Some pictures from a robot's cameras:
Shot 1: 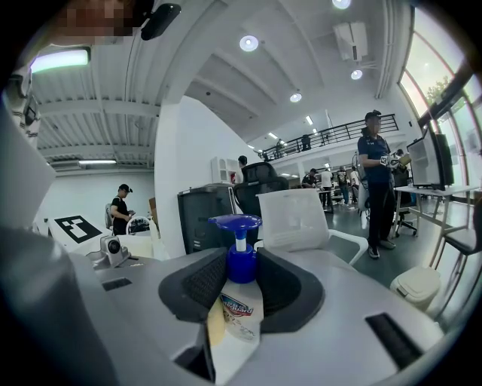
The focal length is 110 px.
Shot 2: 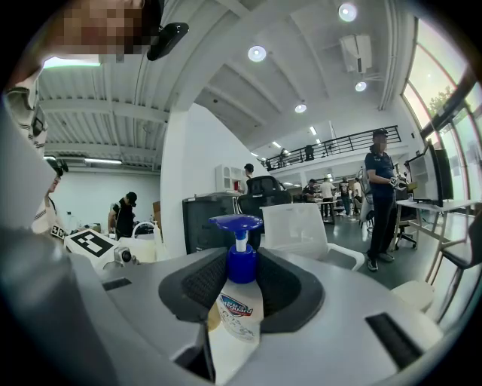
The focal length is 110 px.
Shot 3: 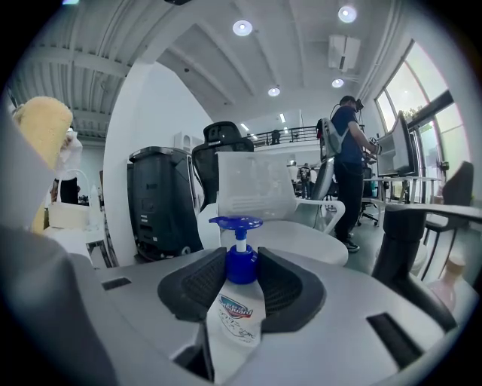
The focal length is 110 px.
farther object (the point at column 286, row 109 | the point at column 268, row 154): the point at column 286, row 109
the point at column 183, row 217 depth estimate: 3 ft
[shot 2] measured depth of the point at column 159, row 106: 5 ft
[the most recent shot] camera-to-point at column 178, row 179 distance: 3 ft
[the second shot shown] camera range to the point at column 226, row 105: 16 ft
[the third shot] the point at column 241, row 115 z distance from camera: 19 ft
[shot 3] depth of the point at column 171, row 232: 3 ft
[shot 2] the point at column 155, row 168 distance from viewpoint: 11 ft
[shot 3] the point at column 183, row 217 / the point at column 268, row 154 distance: 3 ft
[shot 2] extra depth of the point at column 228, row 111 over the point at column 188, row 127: 9 ft
